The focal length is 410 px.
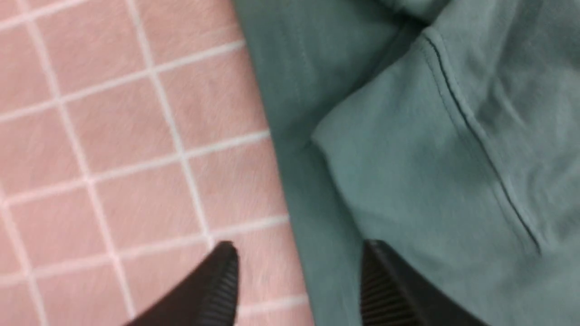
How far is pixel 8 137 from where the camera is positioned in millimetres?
192

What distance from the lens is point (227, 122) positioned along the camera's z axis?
17.6 cm

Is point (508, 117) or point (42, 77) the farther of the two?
point (42, 77)

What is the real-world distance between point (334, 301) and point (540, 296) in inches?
3.28

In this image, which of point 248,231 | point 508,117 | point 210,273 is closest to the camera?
point 210,273

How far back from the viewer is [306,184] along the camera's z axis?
0.570 feet

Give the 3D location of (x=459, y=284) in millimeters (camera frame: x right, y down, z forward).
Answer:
(69, 48, 171)

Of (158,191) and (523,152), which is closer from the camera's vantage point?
(523,152)

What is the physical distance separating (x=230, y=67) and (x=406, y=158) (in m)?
0.082

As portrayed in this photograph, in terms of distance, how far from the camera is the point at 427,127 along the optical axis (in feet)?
0.536

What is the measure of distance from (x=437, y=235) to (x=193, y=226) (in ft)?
0.347

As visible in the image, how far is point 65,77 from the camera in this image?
0.602 feet

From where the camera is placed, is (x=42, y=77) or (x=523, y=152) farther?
(x=42, y=77)

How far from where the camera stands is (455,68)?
159 mm

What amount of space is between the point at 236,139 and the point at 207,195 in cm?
2.9

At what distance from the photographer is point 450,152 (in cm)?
16.3

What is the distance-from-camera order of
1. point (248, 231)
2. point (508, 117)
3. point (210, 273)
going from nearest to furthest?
point (210, 273)
point (508, 117)
point (248, 231)

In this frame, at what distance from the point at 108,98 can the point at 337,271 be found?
0.414ft

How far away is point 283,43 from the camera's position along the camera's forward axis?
16.6cm

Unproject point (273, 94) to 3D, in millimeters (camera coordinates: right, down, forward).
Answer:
(-8, -31, 170)

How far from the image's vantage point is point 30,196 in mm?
194

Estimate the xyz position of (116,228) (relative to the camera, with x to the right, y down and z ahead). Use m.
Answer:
(-0.081, 0.028, 0.190)

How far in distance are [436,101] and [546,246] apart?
7.3 cm
